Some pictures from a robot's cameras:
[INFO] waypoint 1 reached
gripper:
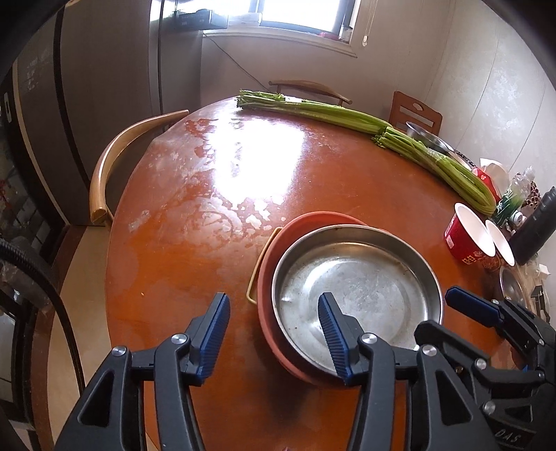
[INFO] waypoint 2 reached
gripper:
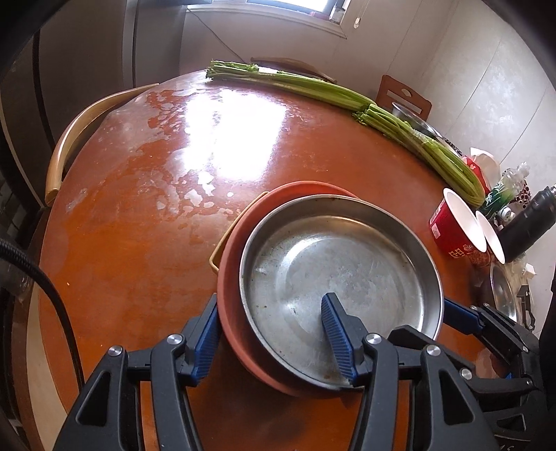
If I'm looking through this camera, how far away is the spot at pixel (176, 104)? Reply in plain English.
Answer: 10.4 inches, roughly.
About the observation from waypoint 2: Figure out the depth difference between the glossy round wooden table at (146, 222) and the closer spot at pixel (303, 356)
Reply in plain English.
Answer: Around 1.8 inches deeper.
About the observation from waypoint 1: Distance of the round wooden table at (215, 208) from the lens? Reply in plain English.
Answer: I'd say 9.0 inches.
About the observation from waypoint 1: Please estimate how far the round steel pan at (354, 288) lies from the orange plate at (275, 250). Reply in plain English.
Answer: Somewhere around 2.8 inches.
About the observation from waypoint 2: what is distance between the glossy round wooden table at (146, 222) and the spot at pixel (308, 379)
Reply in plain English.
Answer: Around 6.3 inches.
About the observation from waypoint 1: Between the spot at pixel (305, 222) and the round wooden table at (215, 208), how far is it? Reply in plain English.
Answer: Close to 4.1 inches.
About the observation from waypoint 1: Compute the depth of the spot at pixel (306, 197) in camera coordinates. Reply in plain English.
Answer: Depth: 10.4 inches.
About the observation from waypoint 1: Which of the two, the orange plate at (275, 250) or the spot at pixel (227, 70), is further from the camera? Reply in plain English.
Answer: The spot at pixel (227, 70), by depth.
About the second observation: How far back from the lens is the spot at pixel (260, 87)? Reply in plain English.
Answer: I'd estimate 14.9 inches.
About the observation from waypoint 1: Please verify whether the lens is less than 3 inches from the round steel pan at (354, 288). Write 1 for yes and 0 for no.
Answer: 0
